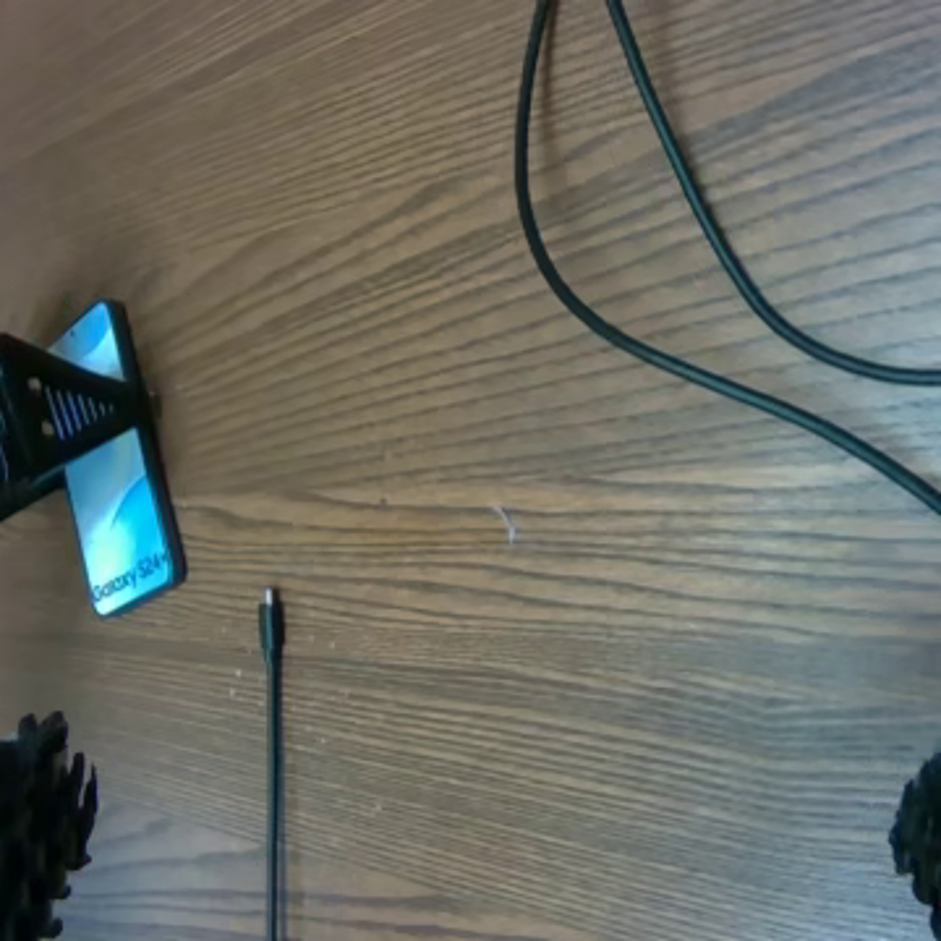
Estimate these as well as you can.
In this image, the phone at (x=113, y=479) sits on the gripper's left.
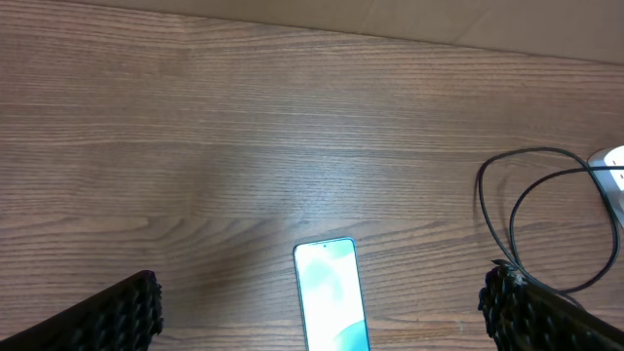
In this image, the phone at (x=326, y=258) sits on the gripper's right.
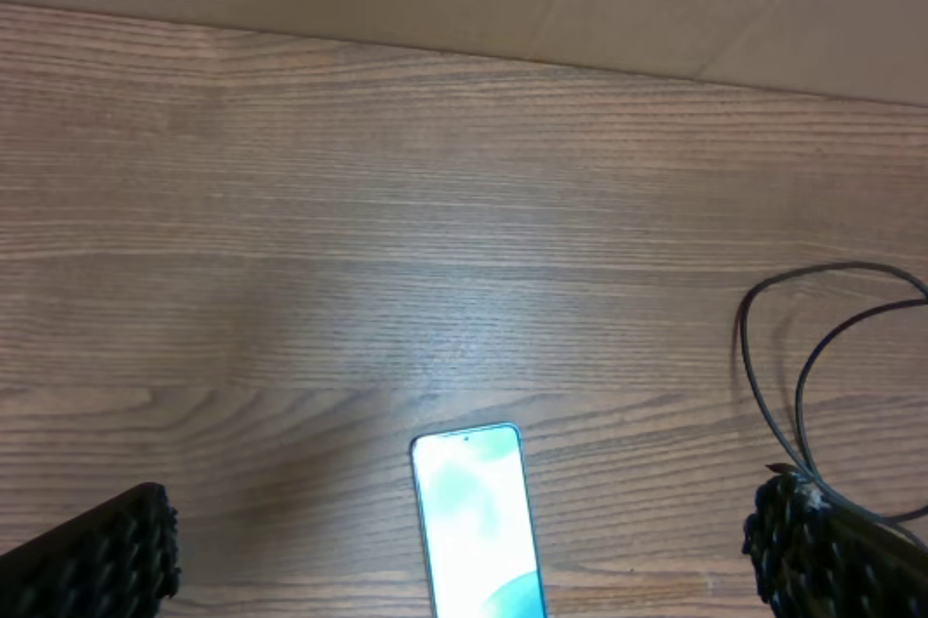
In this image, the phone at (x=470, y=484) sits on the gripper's right.
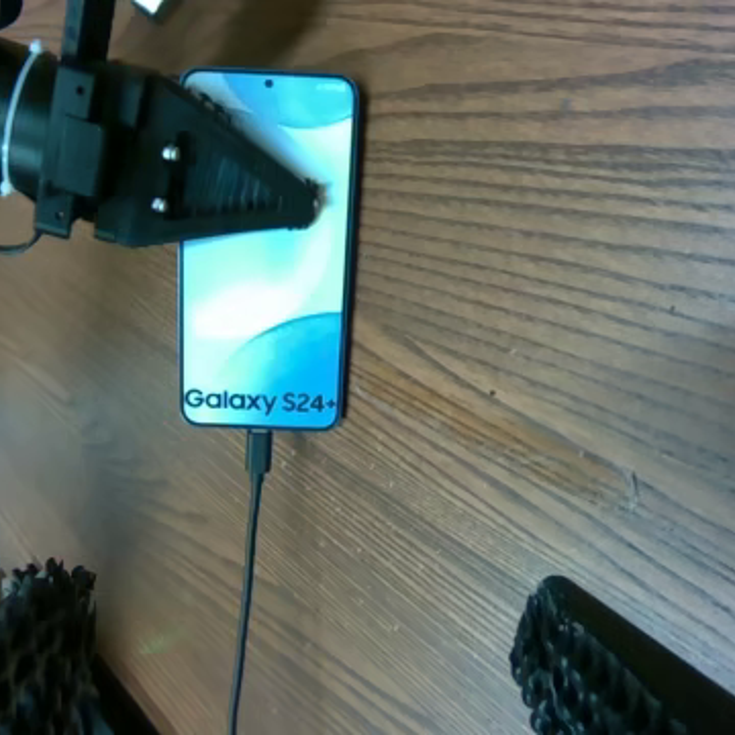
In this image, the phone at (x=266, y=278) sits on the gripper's left.
